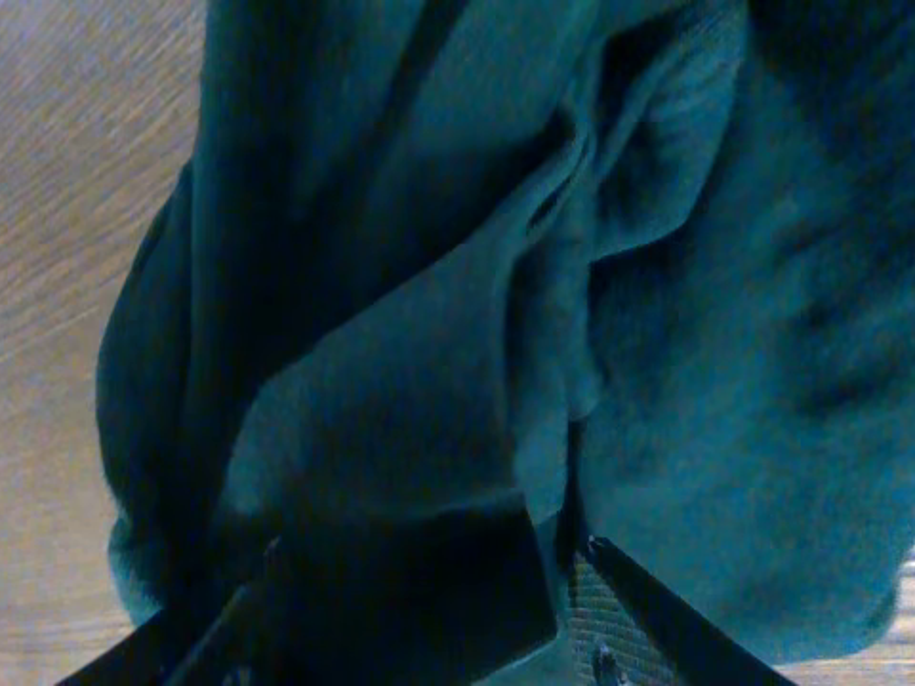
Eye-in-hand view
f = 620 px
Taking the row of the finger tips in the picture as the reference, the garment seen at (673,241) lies above it.
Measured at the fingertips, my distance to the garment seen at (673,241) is 6.8 cm.
